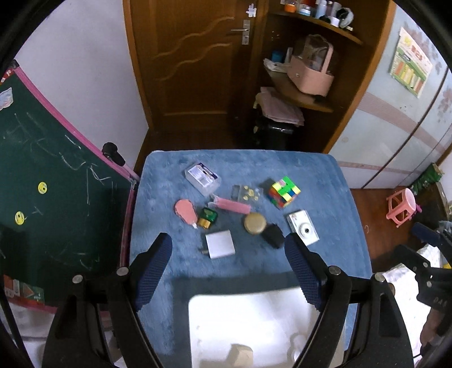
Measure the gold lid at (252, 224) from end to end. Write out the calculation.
True size ≈ 5.2 cm
Endpoints: (247, 231), (262, 215)
Size in pixels = sqrt((262 - 247)^2 + (231 - 215)^2) = 22 px
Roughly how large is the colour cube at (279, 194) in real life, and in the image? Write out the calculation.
True size ≈ 7.3 cm
Endpoints: (272, 202), (293, 182)
Size in pixels = sqrt((293 - 272)^2 + (202 - 182)^2) = 29 px
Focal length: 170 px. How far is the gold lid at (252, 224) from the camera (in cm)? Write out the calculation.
Depth = focal length * true size / size in pixels = 170 * 5.2 / 22 = 40.2 cm
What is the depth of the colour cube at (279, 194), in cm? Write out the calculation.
Depth = focal length * true size / size in pixels = 170 * 7.3 / 29 = 42.8 cm
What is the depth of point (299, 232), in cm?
38.4
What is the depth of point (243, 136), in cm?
147.0
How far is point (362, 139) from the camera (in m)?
0.767
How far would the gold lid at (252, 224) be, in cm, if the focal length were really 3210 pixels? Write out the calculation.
Depth = focal length * true size / size in pixels = 3210 * 5.2 / 22 = 758.7 cm
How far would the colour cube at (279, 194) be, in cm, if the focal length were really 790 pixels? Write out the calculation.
Depth = focal length * true size / size in pixels = 790 * 7.3 / 29 = 198.9 cm
